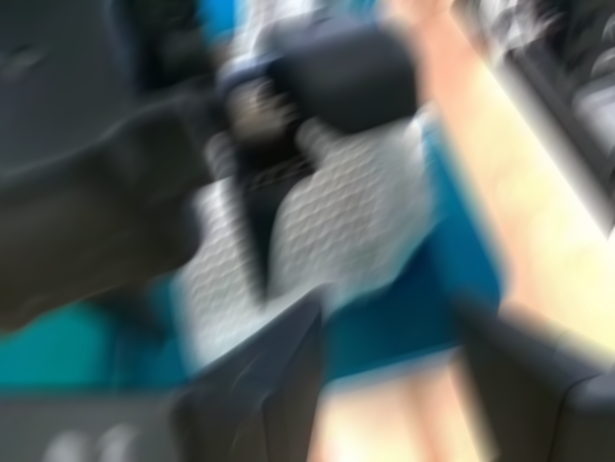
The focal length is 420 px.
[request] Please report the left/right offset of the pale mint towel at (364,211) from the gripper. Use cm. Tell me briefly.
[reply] 0.3 centimeters left, approximately.
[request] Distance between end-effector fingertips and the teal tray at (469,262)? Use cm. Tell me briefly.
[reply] About 7.2 centimeters.
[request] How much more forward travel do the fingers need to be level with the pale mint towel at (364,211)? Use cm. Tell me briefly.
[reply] That'd be 8.6 centimeters.
